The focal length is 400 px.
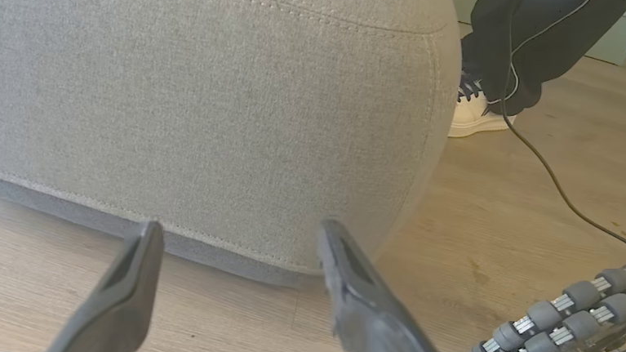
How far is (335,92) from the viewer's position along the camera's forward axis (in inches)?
10.90

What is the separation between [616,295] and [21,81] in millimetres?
512

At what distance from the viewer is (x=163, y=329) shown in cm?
41.4

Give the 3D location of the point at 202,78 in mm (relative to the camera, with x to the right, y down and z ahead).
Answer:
(-78, -69, 276)

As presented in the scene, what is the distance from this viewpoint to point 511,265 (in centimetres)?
66.2

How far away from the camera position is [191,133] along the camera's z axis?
298mm

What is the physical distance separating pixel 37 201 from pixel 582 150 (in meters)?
1.098

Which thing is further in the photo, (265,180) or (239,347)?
(239,347)

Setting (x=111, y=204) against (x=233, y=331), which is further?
(x=233, y=331)

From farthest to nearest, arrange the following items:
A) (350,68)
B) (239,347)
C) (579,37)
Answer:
(579,37) → (239,347) → (350,68)

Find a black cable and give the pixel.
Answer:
(557, 189)

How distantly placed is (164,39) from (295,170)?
0.132 meters

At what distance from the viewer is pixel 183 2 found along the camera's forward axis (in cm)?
26.0

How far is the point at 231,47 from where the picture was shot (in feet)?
0.874

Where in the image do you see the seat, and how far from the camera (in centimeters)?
(139,66), 27.5 centimeters

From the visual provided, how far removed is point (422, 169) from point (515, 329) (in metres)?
0.164

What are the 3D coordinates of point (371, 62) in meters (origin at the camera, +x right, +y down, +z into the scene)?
(0.038, -0.075, 0.275)

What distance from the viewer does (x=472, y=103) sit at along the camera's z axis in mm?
889

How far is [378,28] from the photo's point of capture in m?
0.276
